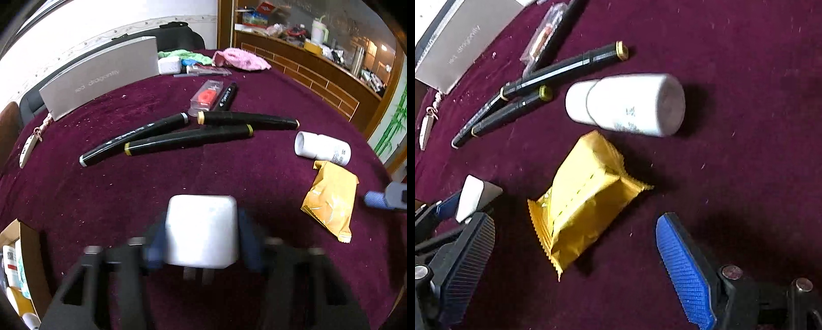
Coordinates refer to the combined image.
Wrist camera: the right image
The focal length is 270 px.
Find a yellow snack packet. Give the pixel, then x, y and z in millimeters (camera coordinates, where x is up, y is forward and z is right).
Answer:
(586, 198), at (-18, 147, -17)

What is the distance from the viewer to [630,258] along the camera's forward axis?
0.499 feet

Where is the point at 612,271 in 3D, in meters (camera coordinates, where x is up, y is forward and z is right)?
(-0.064, 0.155, -0.002)

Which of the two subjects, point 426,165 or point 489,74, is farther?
point 426,165

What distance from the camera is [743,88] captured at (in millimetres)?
144

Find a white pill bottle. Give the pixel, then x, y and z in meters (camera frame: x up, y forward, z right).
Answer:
[625,105], at (0.033, 0.152, 0.004)

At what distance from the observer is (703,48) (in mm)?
169

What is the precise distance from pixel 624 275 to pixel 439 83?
558 millimetres

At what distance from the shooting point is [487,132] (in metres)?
0.311

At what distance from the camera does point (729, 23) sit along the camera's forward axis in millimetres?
160

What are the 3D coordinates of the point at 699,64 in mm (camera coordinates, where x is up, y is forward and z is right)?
(65, 167, 55)

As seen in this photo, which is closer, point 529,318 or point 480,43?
point 529,318

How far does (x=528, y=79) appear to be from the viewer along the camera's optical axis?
0.248 metres

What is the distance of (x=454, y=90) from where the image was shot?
0.491 meters

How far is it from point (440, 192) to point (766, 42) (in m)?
0.443

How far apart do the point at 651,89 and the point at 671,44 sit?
70mm

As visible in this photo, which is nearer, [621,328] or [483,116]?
[621,328]

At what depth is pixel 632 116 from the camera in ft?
0.498

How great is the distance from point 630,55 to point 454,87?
0.472 meters
